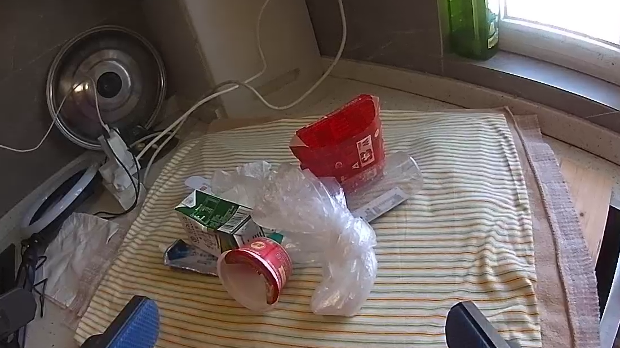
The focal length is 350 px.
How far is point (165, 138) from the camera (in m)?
0.728
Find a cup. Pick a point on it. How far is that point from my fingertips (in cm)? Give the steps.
Where the fingertips would meet: at (302, 292), depth ≈ 12.9 cm
Cup: at (256, 272), depth ≈ 34.0 cm
Forward = object depth − fingertip depth = 34.0 − 12.9 = 21.1 cm
Right of the fingertips ≈ -4.4 cm
Down from the fingertips ≈ 3.9 cm
Total distance = √(forward² + right² + down²) = √(21.1² + (-4.4)² + 3.9²) = 21.9 cm
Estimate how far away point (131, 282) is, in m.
0.418
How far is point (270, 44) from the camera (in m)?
0.733
